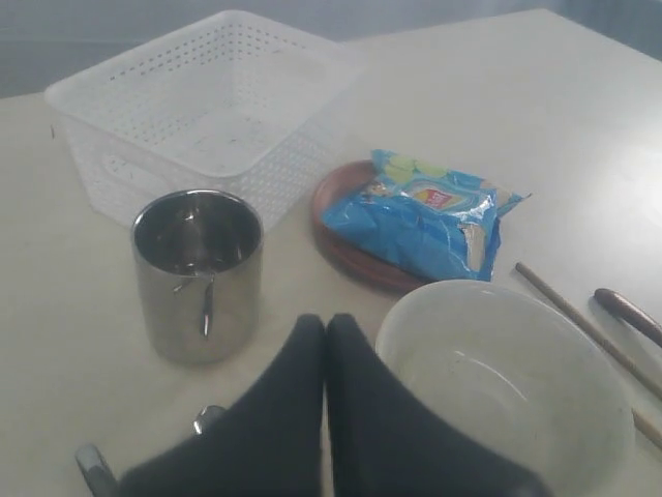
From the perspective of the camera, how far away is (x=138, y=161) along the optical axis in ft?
1.049

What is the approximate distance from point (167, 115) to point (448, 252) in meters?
0.270

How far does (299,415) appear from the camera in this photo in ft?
0.238

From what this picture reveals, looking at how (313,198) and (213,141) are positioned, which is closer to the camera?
(313,198)

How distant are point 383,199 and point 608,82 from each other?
1.616 feet

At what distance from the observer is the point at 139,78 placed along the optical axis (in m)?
0.396

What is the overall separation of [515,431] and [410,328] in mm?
78

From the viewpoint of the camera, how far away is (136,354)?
11.95 inches

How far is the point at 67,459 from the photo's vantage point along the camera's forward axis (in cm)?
25.6

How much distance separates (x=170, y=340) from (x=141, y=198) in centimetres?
10.9

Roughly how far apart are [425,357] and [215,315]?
0.407 feet

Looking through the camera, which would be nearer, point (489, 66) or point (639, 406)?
point (639, 406)

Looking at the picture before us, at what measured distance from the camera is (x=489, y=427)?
28.3cm

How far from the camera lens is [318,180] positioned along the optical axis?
437 millimetres

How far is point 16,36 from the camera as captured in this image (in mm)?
708

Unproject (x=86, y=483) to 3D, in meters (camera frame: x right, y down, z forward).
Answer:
(-0.117, 0.124, 0.248)

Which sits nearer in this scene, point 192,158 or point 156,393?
point 156,393

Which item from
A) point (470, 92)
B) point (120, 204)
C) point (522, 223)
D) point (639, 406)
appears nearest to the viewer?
point (639, 406)

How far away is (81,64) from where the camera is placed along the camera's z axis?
0.776 m

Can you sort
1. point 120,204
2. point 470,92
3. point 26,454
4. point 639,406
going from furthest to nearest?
point 470,92
point 120,204
point 639,406
point 26,454

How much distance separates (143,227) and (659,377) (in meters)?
0.327

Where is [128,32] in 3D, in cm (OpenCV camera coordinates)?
(-30.6, -29.5, 78.5)

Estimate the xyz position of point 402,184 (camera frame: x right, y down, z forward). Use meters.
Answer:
(0.053, -0.029, 0.365)
